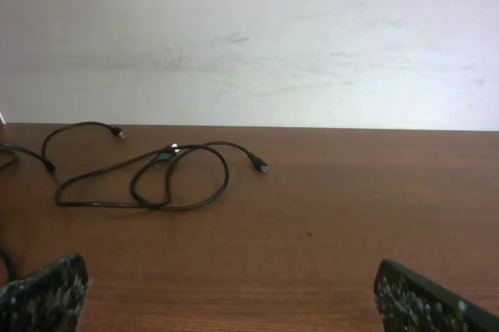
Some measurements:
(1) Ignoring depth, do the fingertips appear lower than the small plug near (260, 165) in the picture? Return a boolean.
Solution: True.
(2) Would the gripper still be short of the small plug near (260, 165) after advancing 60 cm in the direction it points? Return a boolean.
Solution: false
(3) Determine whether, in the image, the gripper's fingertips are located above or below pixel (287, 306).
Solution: In the image, the gripper's fingertips are above pixel (287, 306).
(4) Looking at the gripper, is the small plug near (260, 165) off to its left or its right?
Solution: Confirmed: right.
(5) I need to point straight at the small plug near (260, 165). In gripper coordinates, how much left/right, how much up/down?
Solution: Move the gripper 3.5 cm to the right and 13.6 cm down.
